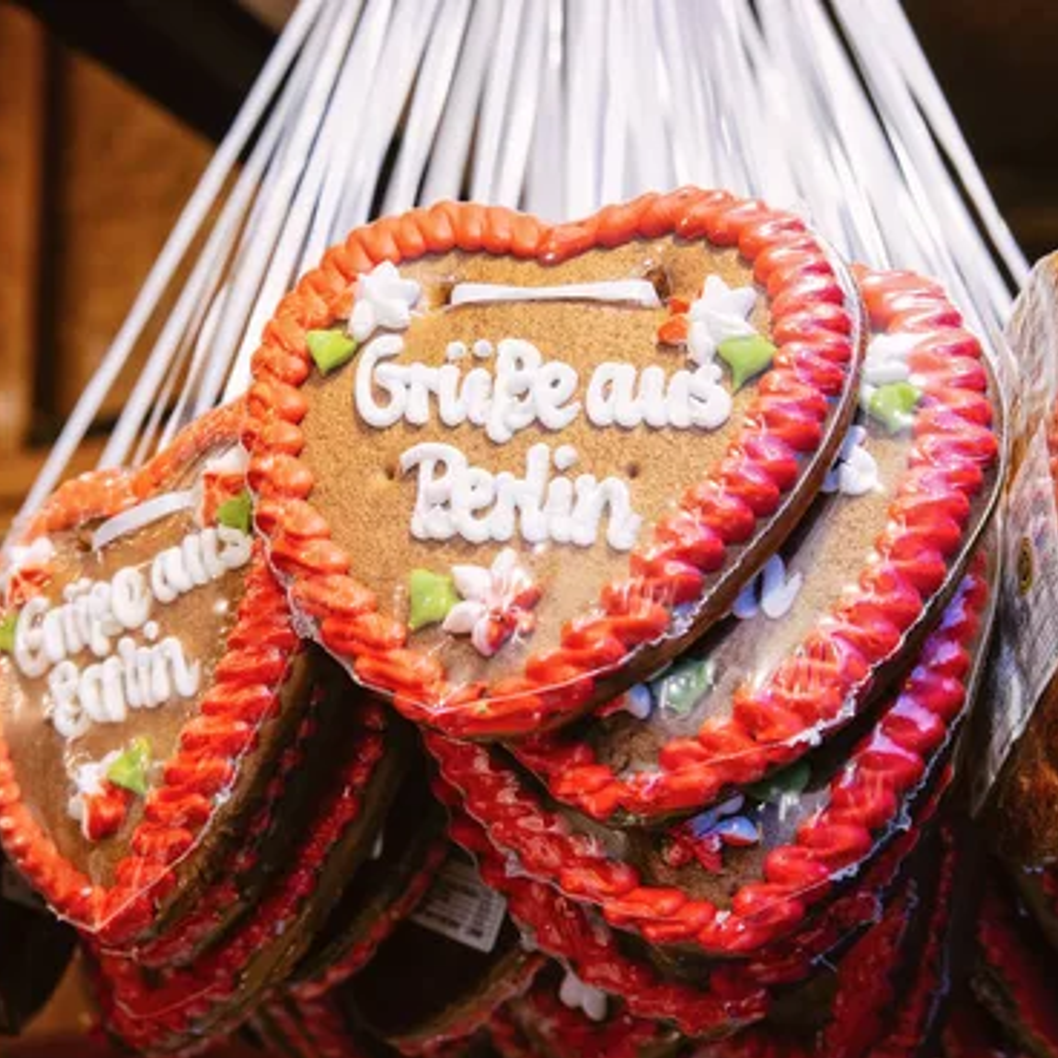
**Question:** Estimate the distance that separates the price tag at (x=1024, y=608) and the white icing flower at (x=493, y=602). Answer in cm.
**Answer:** 13.5 cm

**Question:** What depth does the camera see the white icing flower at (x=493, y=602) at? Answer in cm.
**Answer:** 69.4 cm

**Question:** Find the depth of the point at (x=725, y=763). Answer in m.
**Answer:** 0.671 m

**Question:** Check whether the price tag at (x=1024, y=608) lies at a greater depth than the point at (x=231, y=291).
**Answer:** nope

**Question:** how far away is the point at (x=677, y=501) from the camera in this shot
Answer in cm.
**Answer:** 68.9 cm

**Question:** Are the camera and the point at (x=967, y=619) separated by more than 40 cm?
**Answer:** yep

